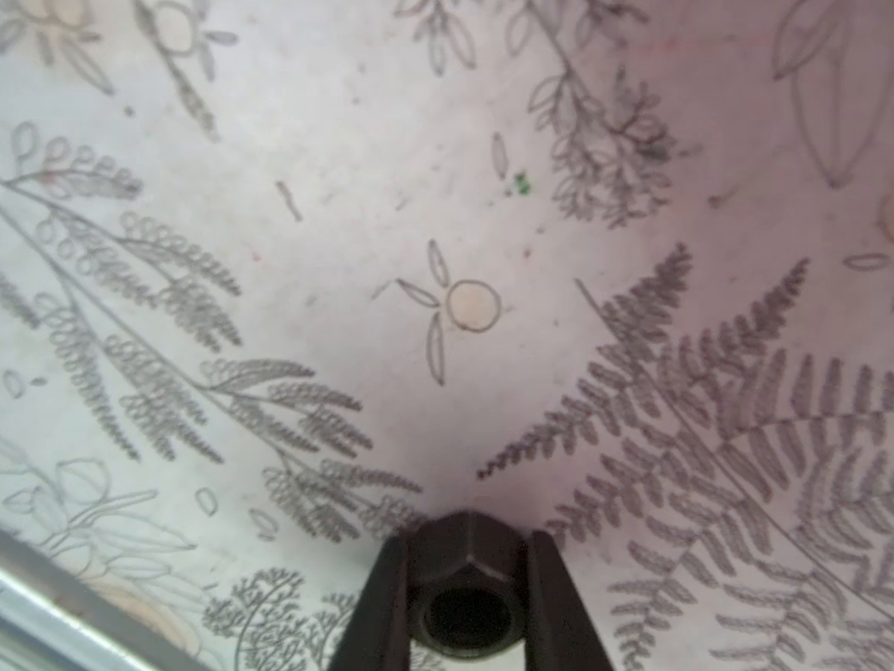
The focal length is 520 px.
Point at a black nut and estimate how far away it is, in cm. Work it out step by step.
Pixel: (465, 566)
Edge pixels: (468, 511), (468, 658)
Apparent size = 658 - 511 = 147 px
Physical size ≈ 2.5 cm
Distance = focal length · physical size / apparent size = 520 · 2.5 / 147 = 8.8 cm
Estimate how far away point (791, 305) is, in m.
0.081
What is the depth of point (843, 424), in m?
0.089
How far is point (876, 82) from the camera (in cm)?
7.0
